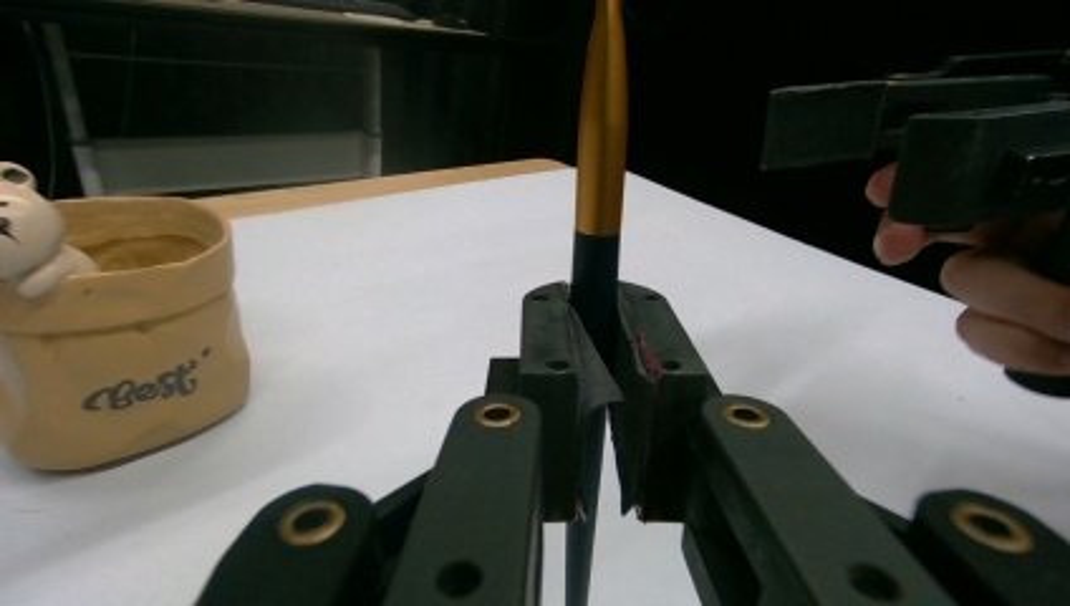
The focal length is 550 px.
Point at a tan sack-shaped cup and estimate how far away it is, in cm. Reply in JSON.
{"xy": [124, 354], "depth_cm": 17.9}
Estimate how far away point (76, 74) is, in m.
1.234
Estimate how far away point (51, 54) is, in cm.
117.6
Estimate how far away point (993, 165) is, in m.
0.112
